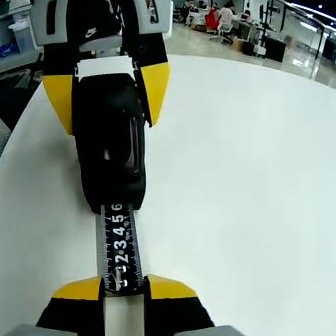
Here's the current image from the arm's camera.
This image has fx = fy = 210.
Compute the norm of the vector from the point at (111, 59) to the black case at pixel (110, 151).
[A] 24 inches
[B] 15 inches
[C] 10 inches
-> B
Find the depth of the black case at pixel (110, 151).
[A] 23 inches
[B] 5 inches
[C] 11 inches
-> B
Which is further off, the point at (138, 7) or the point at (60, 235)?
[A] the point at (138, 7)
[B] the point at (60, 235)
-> B
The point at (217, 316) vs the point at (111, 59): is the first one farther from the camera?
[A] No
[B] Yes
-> A
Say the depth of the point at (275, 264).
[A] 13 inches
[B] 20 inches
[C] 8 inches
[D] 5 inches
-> D
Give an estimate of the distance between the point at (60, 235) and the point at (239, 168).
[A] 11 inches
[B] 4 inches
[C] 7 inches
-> C
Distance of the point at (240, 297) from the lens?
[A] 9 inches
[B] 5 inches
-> B
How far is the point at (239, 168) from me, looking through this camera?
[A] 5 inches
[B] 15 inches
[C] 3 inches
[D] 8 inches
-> D
